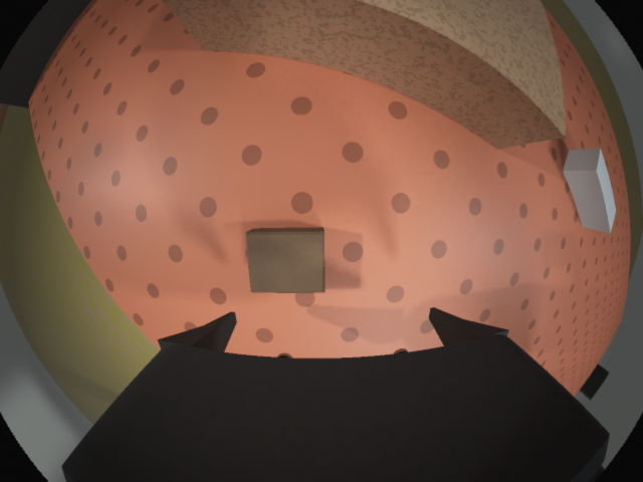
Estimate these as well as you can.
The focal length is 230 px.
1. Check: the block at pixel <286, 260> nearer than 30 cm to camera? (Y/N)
Y
